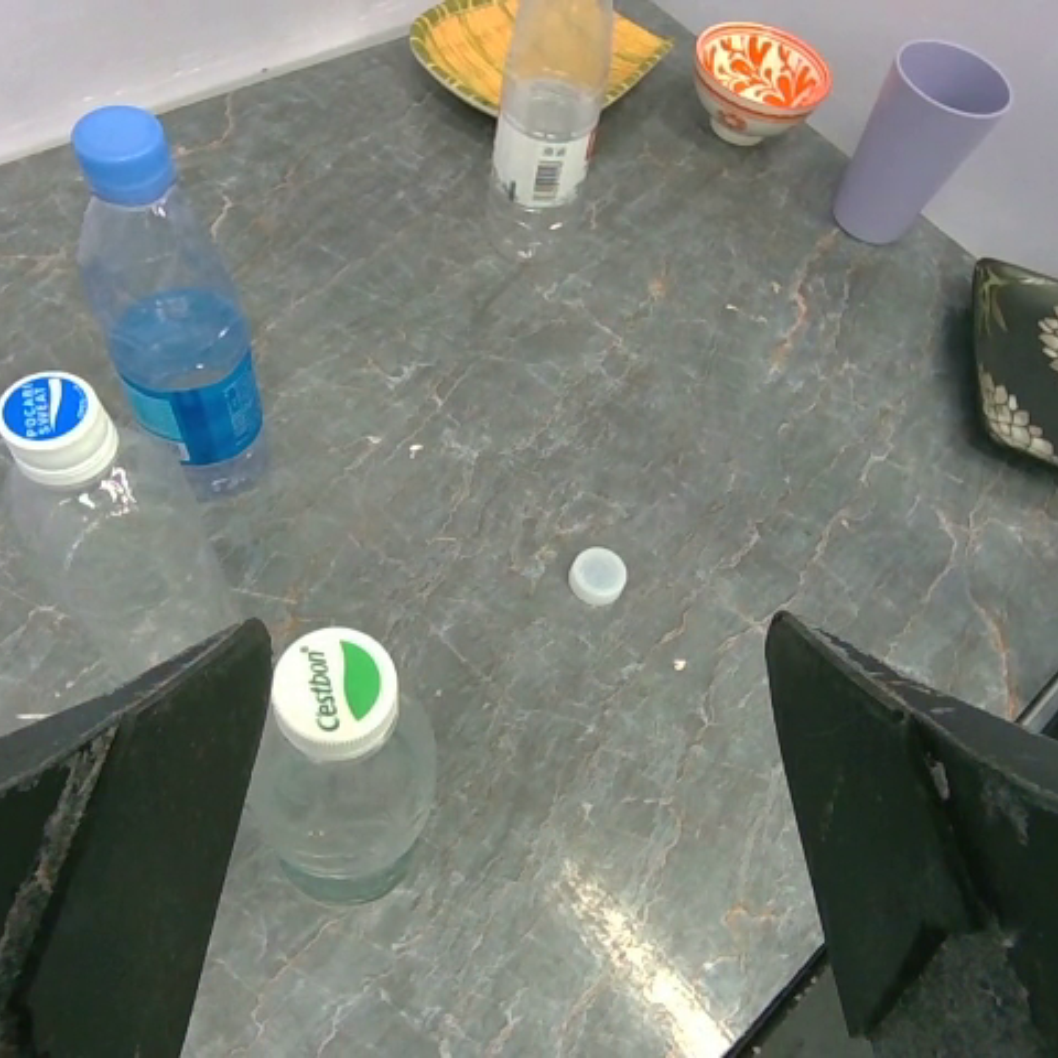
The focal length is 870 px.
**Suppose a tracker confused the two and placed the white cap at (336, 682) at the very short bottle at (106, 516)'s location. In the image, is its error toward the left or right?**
left

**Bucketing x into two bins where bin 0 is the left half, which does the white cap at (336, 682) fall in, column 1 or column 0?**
column 0

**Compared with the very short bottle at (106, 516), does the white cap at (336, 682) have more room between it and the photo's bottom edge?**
no

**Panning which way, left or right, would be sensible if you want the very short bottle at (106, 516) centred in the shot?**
left

